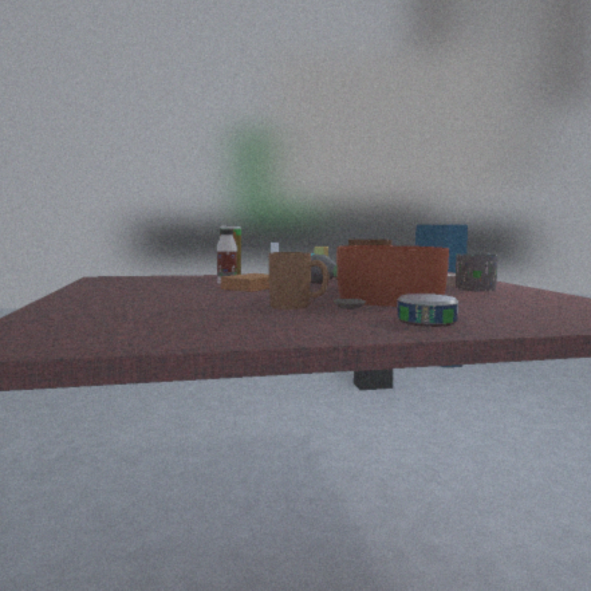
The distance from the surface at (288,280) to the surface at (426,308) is 234 millimeters.
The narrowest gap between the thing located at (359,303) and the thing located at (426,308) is 86 millimeters.
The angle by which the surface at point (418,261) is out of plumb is 1°.
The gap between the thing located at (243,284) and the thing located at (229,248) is 51 millimeters.
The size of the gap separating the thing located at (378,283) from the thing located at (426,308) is 84 millimeters.
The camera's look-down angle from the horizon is 8°.
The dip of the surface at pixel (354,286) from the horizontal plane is 84°.
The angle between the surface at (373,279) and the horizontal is 86°.
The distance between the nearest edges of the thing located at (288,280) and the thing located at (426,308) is 132 millimeters.
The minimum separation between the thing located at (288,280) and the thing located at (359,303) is 22 millimeters.
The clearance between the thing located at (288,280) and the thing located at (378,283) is 69 millimeters.
